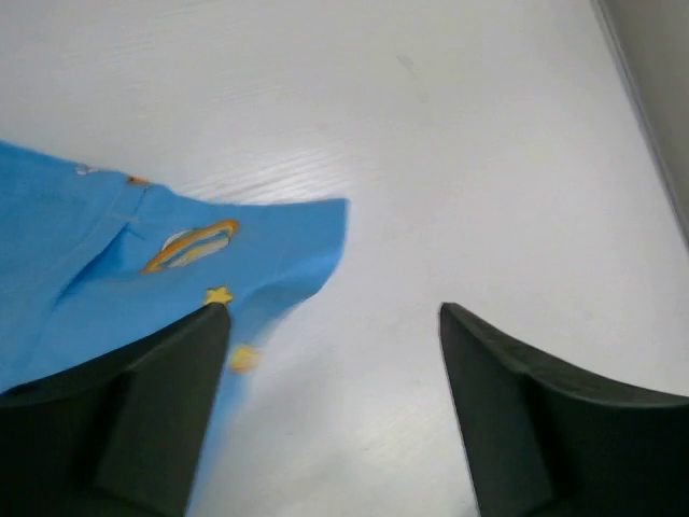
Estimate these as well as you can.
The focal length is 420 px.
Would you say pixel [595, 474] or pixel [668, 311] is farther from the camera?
pixel [668, 311]

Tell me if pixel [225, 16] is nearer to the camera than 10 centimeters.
no

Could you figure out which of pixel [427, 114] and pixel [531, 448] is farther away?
pixel [427, 114]

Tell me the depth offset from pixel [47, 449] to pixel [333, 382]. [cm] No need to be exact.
22

